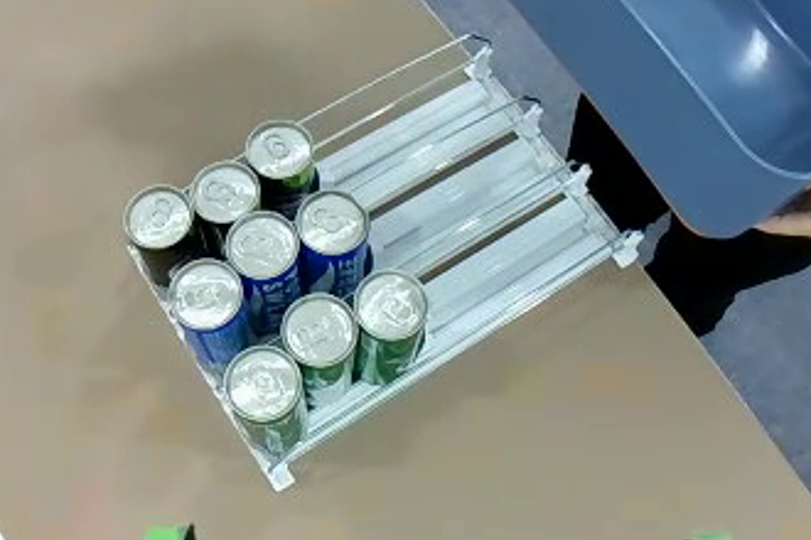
**Question:** Would the centre of the photo get closer to the blue can located at (205,290) if the blue can located at (205,290) were nudged slightly leftward?
**Answer:** No

**Question:** Turn this picture upside down. Is the blue can located at (205,290) then on the right or left of the green can located at (389,303)?
**Answer:** Right

**Question:** Comparing the green can located at (389,303) with the dark blue rectangular plastic bin located at (716,28), is it an error to call the green can located at (389,303) the larger one?
**Answer:** Yes

**Question:** Which side, left or right, should the arm veer to deliberately nudge the dark blue rectangular plastic bin located at (716,28)?
**Answer:** Right

**Question:** Should a claim that the green can located at (389,303) takes up less space than the dark blue rectangular plastic bin located at (716,28) be corrected?
**Answer:** No

